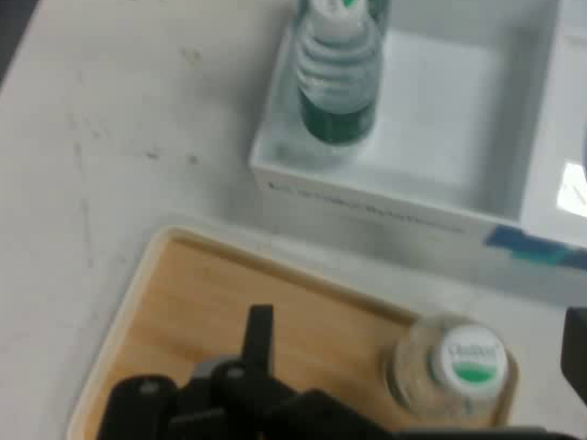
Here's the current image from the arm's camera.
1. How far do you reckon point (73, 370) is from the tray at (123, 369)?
Somewhere around 0.041 m.
